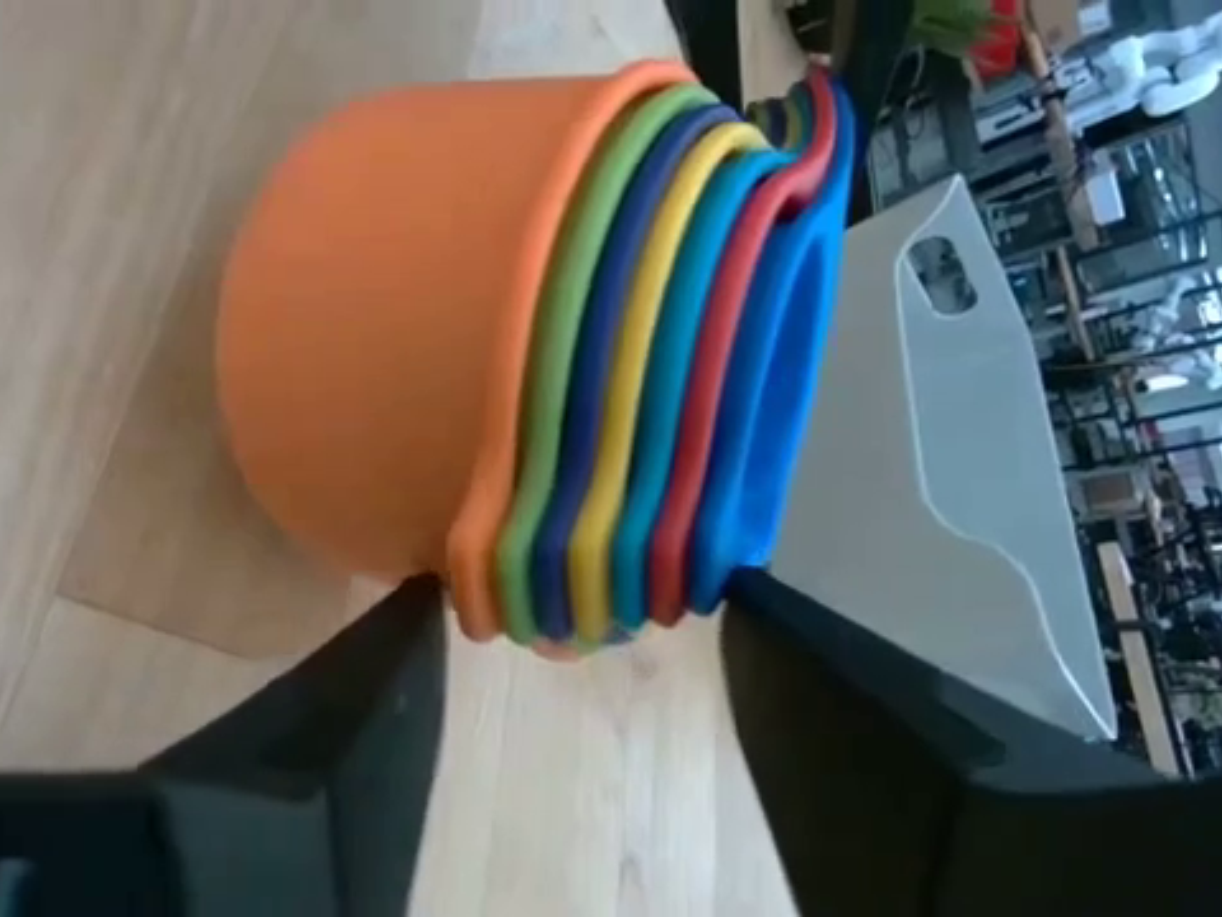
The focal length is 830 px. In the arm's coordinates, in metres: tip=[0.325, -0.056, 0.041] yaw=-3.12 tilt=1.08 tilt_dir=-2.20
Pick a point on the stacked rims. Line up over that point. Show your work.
Stacked rims: pixel (645, 485)
Going straight down, the gripper lands at: (573, 604)
Error right in the picture ≈ -0.015 m (as if seen from straight overhead; perspective puts the point's pixel right of the landing spot)
Error up in the picture ≈ 0.007 m
Picture right, in the arm's axes = (cos(yaw), sin(yaw)) = (cos(-3.12), sin(-3.12)) = (-1.000, -0.022)
Picture up, in the arm's axes = (-sin(yaw), cos(yaw)) = (0.022, -1.000)
Move = error right · picture right + error up · picture up = -0.015 · (-1.000, -0.022) + 0.007 · (0.022, -1.000) = (0.015, -0.007) m
Goal = tip + move = (0.325, -0.056) + (0.015, -0.007) = (0.340, -0.063) m
Distance to move = √(0.015² + (-0.007)²) = 0.017 m
Lined up before the move (within 0.02 m)? 0.017 < 0.02, so yes
